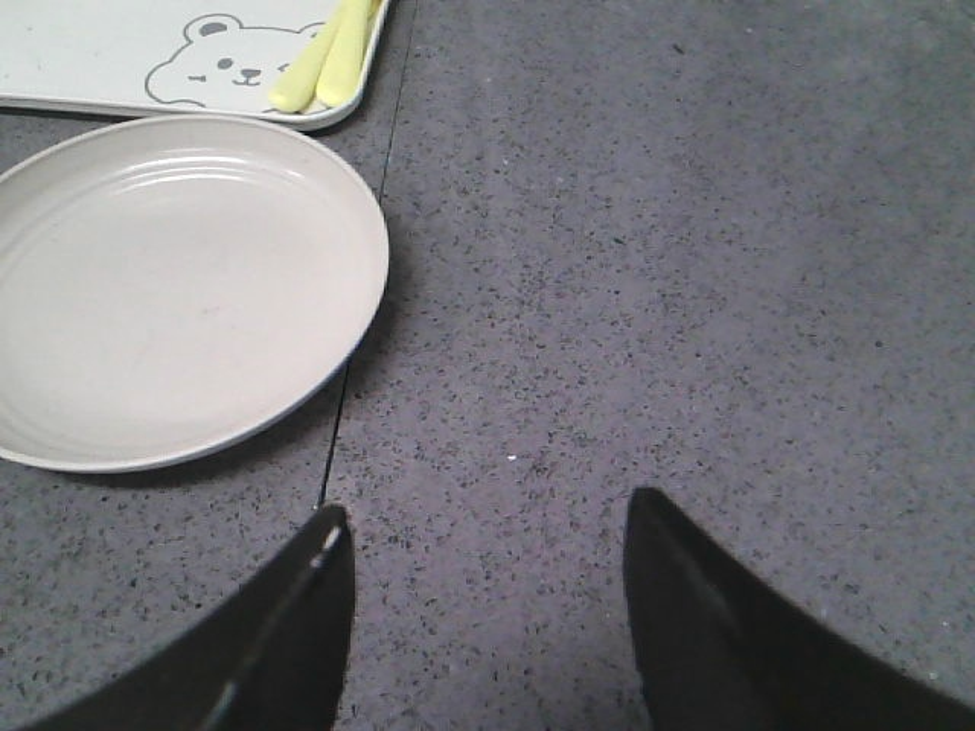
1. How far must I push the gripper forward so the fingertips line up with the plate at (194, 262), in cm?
24.6 centimeters
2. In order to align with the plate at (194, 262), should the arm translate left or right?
Left
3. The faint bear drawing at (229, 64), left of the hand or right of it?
Left
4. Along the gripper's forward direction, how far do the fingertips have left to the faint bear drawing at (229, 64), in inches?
15.0 inches
